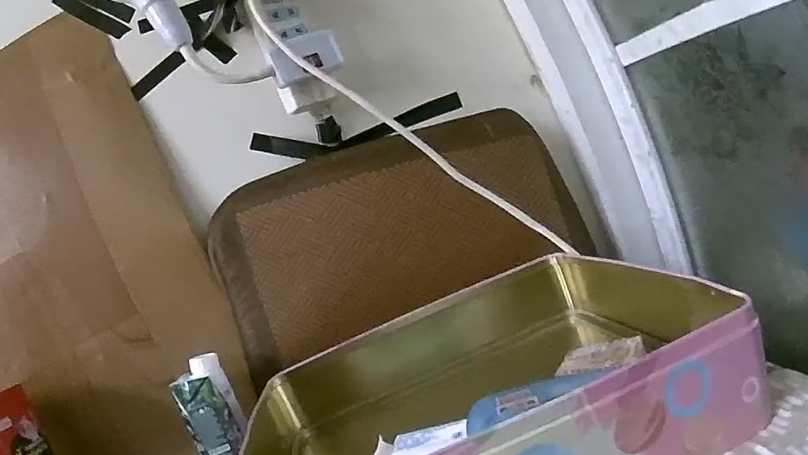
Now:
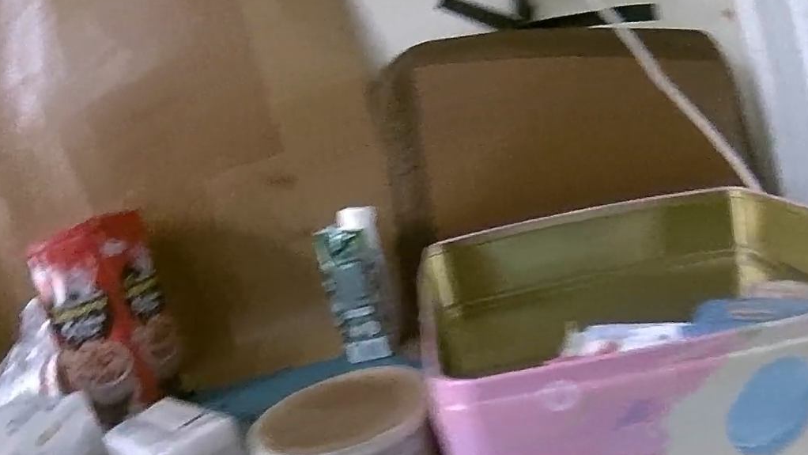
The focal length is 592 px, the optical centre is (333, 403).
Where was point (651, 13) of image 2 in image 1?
[458, 101]
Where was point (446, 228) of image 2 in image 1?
[290, 356]
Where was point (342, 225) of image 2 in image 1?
[192, 374]
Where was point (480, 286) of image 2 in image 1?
[326, 404]
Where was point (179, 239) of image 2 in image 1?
[63, 404]
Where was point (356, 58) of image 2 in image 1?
[184, 214]
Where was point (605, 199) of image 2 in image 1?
[432, 296]
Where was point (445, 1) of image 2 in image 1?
[258, 141]
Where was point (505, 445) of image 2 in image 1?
out of view
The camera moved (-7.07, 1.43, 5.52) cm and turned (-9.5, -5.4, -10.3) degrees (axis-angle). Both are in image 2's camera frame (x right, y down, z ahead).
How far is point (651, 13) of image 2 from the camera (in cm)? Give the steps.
Match in image 1: (458, 101)
Lens distortion: too large to triangulate
Depth ~ 41.1 cm
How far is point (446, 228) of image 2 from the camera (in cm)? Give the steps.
Match in image 1: (290, 356)
Lens distortion: too large to triangulate
Depth ~ 49.7 cm
